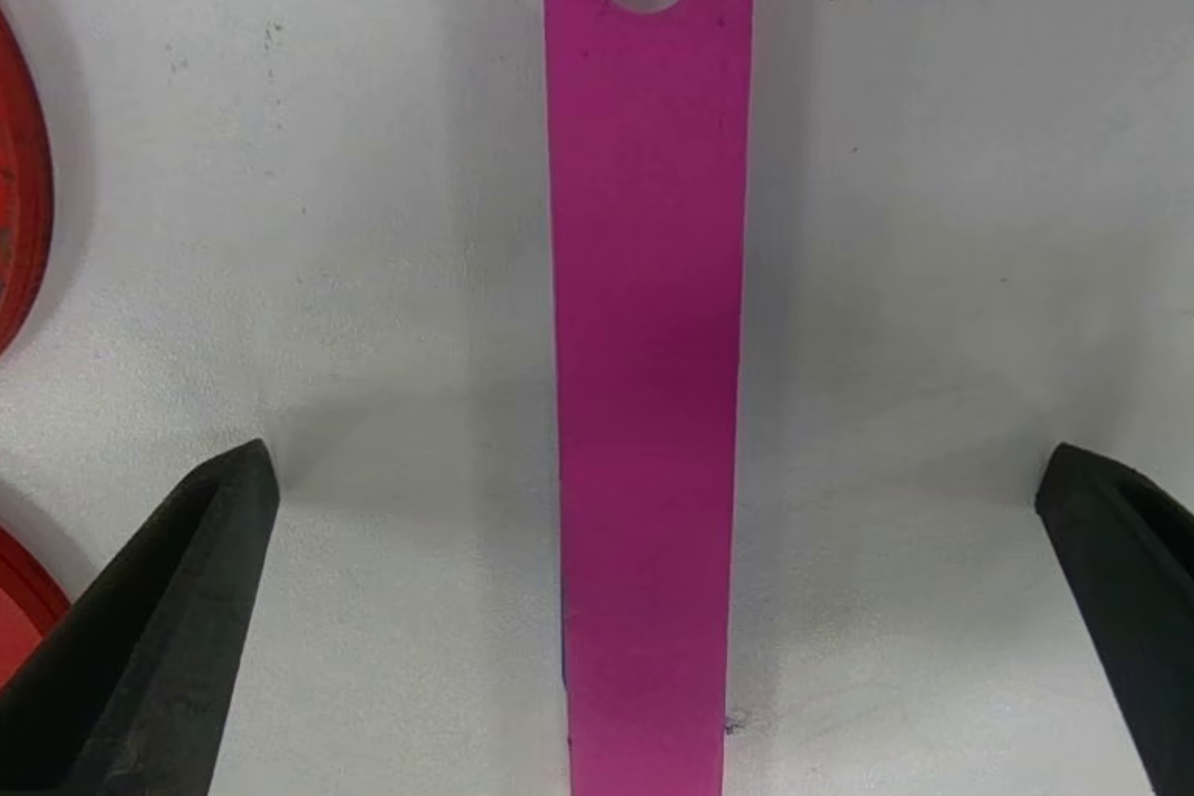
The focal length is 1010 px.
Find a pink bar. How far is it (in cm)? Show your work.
Position in the image: (646, 433)
Edges: (559, 452), (735, 452)
Span in the image = 735 - 559 = 176 px
True span ~ 2.0 cm
Distance = focal length * true span / span in the image = 1010 * 2.0 / 176 = 11.5 cm
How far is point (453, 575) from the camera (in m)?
0.132
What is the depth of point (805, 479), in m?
0.125
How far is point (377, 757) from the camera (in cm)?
14.4
